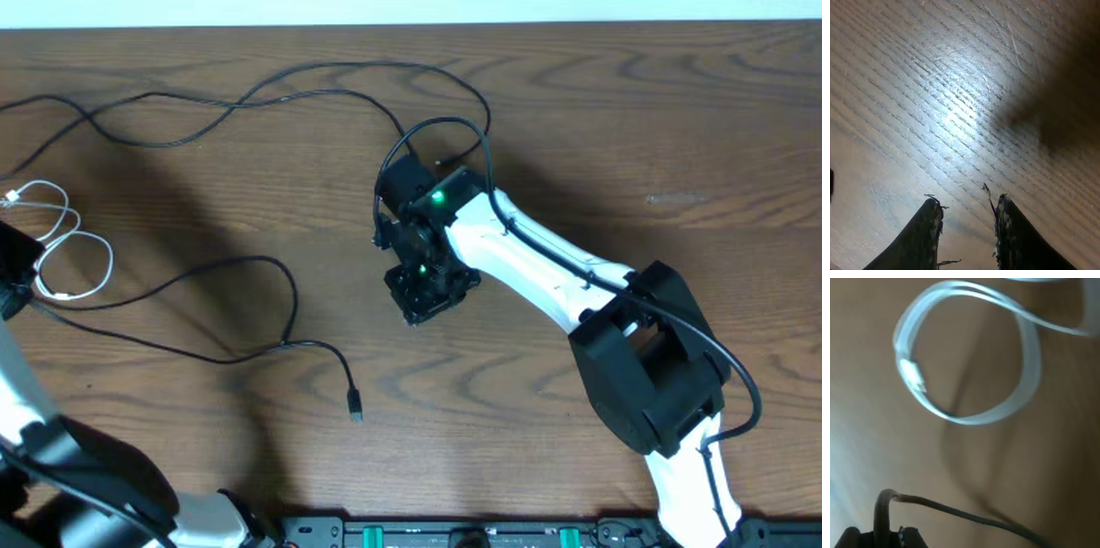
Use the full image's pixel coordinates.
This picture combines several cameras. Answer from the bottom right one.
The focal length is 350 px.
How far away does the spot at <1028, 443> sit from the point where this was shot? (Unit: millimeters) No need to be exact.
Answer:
It's about 297 mm away.
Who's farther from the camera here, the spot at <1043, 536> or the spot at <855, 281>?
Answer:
My answer is the spot at <1043, 536>.
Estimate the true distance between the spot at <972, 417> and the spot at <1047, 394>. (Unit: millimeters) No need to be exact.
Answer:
The distance is about 61 mm.
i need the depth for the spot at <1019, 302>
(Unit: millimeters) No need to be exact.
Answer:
291 mm.
